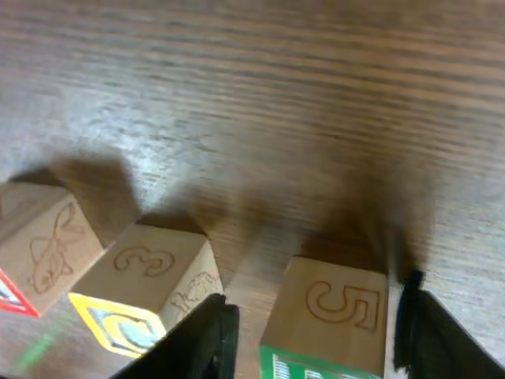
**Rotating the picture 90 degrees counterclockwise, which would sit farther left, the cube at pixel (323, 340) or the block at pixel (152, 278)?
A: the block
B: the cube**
A

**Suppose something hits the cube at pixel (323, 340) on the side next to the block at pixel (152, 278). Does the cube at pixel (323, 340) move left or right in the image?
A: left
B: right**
B

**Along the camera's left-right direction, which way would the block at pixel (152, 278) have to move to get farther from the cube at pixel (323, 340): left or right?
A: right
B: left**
B

